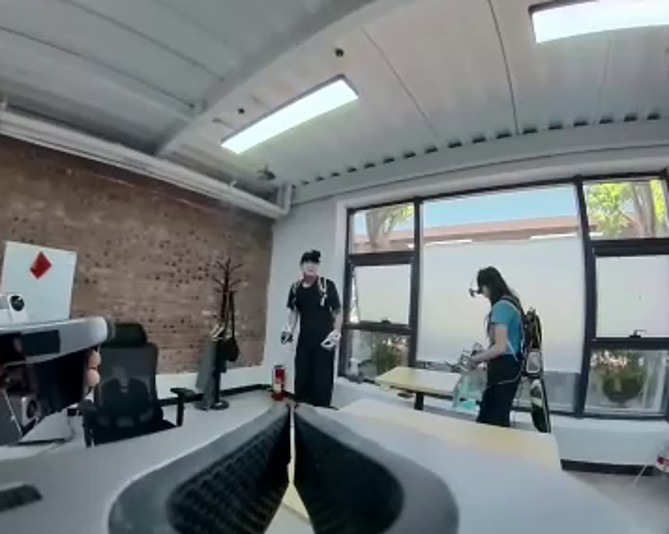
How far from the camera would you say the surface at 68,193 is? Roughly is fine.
198cm
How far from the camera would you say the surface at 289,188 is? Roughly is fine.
384cm
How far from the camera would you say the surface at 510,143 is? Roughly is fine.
240cm
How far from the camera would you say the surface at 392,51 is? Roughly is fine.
158cm
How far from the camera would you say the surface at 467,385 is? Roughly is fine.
278cm
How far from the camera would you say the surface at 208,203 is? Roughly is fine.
330cm
